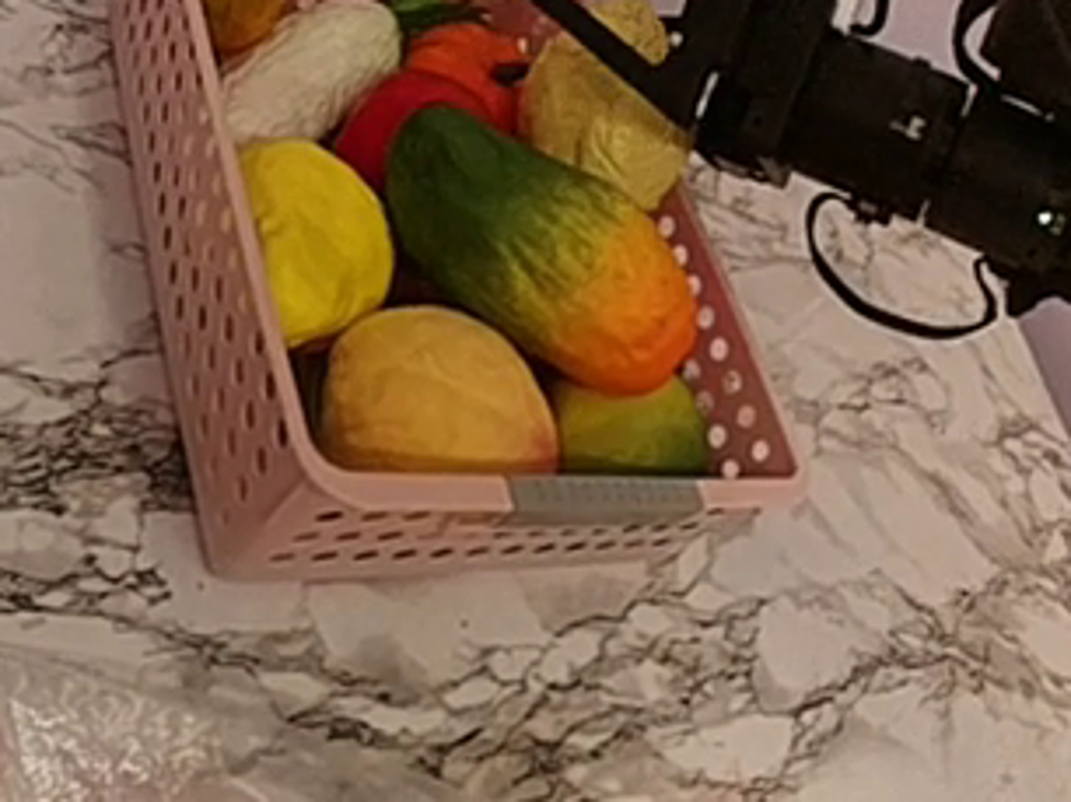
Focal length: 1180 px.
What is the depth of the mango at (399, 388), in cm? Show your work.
True size ≈ 6.8 cm
Edge pixels: (323, 388), (540, 388)
Size in the image = 540 - 323 = 217 px
Depth = focal length × true size / size in the image = 1180 × 6.8 / 217 = 37.0 cm
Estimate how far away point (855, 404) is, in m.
0.626
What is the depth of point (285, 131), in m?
0.408
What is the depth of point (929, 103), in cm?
36.6
